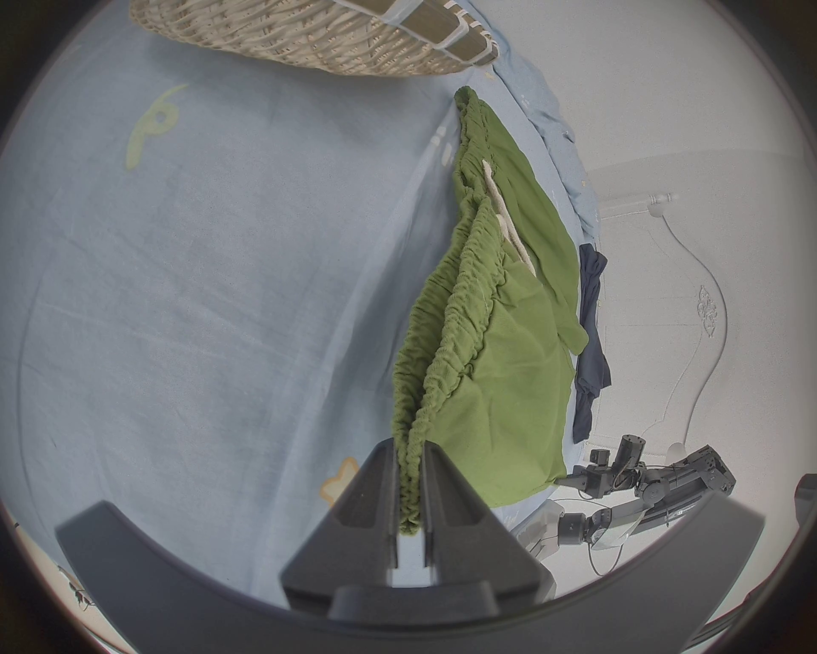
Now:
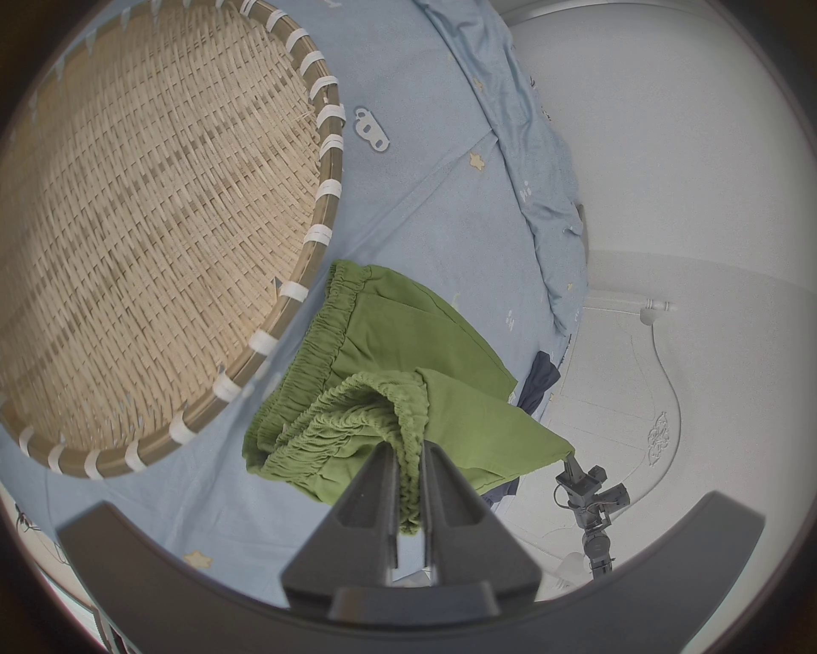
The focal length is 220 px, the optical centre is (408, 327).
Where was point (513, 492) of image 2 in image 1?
[608, 382]
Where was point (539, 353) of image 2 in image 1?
[581, 246]
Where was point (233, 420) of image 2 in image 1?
[421, 181]
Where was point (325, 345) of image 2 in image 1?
[478, 131]
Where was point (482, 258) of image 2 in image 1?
[521, 139]
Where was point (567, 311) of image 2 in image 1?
[589, 209]
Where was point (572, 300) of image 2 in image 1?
[588, 199]
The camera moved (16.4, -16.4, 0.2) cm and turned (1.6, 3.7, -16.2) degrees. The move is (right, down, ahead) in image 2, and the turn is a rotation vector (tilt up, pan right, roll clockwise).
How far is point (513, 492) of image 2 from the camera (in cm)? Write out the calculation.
Same point in image 1: (608, 382)
Lens distortion: too large to triangulate
Depth by eye ~ 52.3 cm
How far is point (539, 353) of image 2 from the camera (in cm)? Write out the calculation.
Same point in image 1: (581, 246)
Lens distortion: too large to triangulate
Depth by eye ~ 62.3 cm
